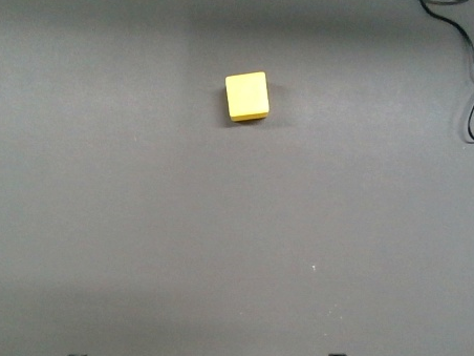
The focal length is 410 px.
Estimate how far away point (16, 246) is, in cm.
60.1
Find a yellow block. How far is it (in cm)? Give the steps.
Position in the image: (246, 89)
Endpoints: (244, 73), (250, 119)
Size in pixels = √((250 − 244)² + (119 − 73)²) = 46 px
Real size ≈ 5.7 cm
Depth = focal length × real size ÷ size in pixels = 410 × 5.7 ÷ 46 = 50.8 cm
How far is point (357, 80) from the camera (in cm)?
54.9
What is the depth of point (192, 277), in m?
0.59
